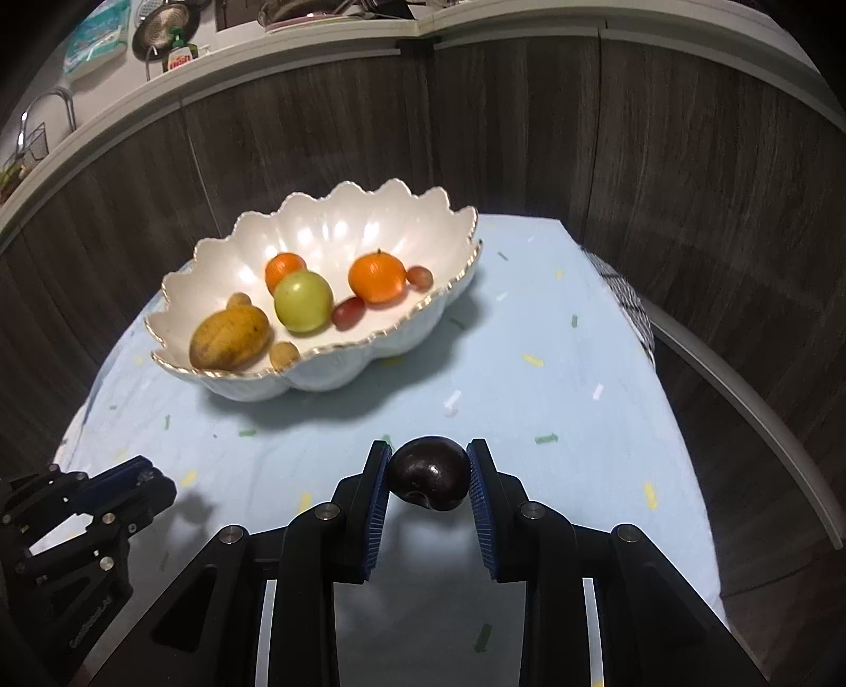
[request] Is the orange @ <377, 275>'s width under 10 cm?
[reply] yep
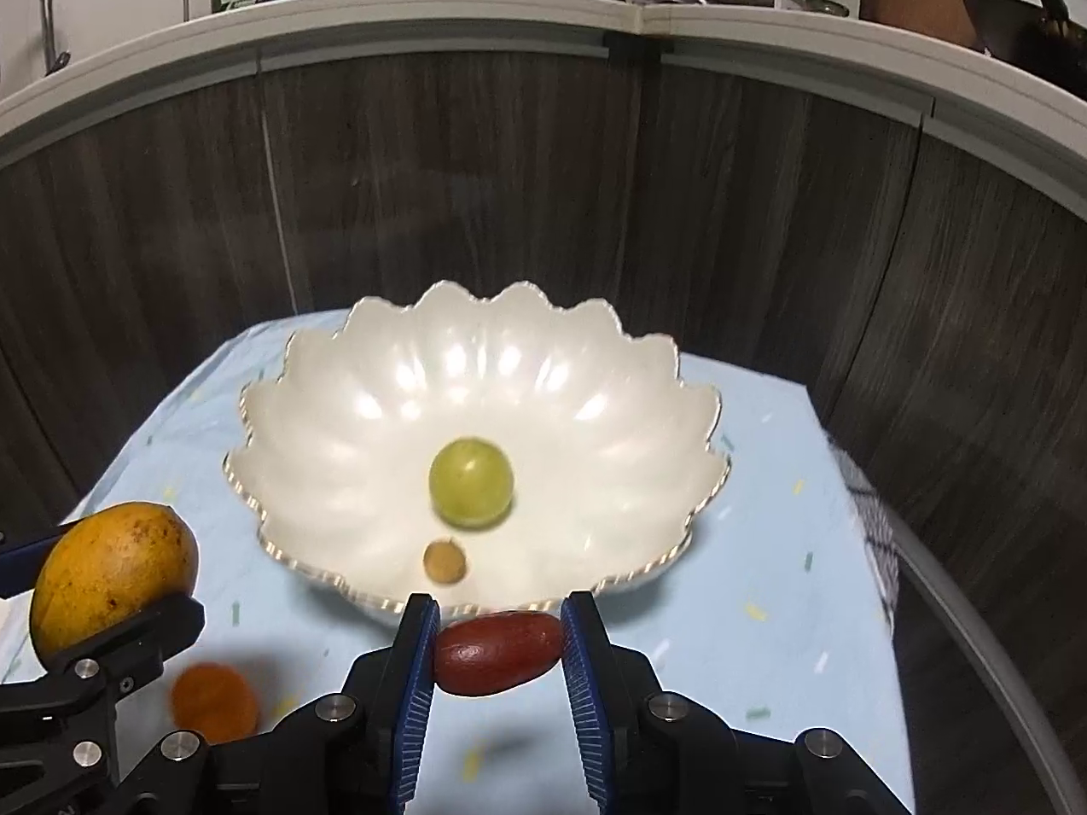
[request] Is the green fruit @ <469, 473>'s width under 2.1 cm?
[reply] nope
